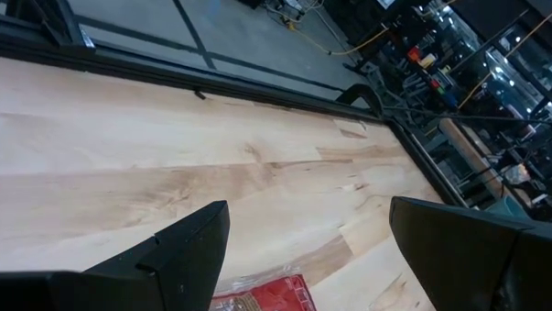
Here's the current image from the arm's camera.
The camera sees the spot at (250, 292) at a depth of 0.2 metres.
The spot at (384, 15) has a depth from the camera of 3.1 metres.
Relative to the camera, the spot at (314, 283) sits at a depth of 0.3 metres.
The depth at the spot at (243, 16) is 2.2 metres.
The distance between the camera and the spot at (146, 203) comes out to 0.2 metres.
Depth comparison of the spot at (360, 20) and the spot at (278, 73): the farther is the spot at (360, 20).
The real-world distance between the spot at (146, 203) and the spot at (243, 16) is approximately 2.3 metres.
